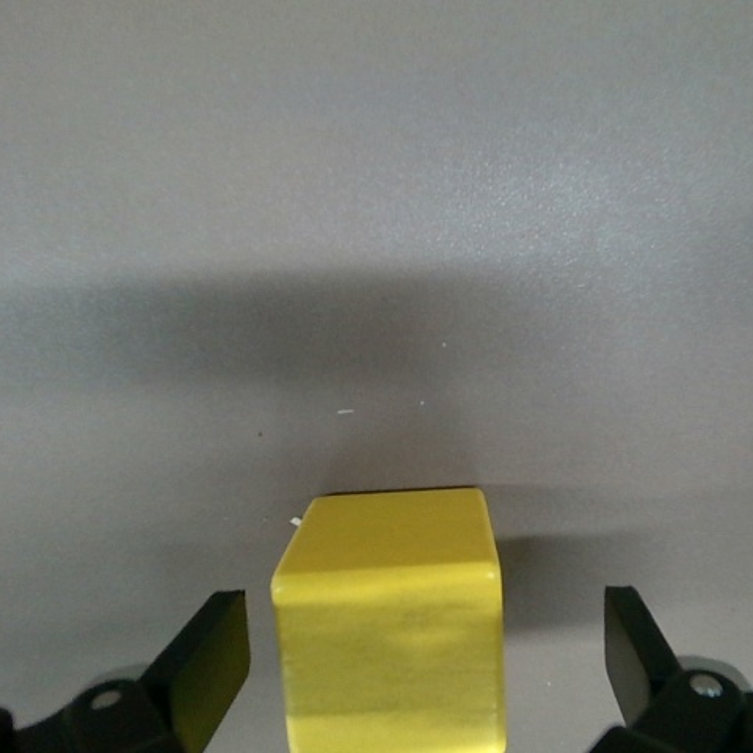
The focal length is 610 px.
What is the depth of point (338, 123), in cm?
16.2
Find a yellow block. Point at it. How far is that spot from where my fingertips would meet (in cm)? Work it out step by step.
Where the fingertips would meet: pixel (426, 599), depth ≈ 16.4 cm
Yellow block: pixel (388, 579), depth ≈ 14.3 cm
Ahead = object depth − fingertip depth = 14.3 − 16.4 = -2.1 cm
Right of the fingertips ≈ -0.8 cm
Down from the fingertips ≈ -1.2 cm
Total distance = √(ahead² + right² + down²) = √((-2.1)² + (-0.8)² + (-1.2)²) = 2.5 cm
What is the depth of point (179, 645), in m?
0.122
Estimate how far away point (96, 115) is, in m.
0.158
